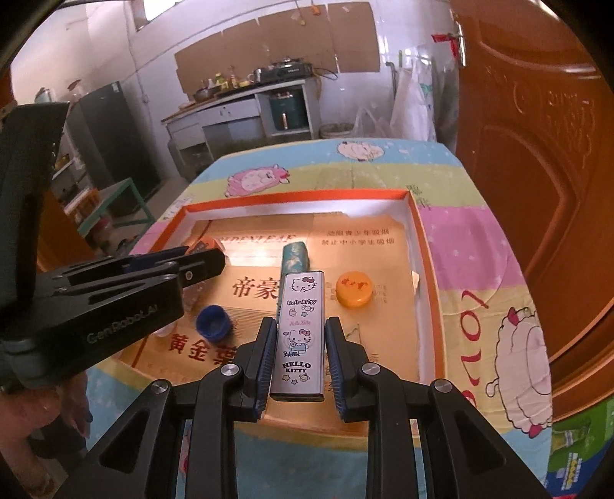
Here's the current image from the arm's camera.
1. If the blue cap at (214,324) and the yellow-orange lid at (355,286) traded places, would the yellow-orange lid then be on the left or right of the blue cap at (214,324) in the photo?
left
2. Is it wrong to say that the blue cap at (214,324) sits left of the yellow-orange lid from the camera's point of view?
no
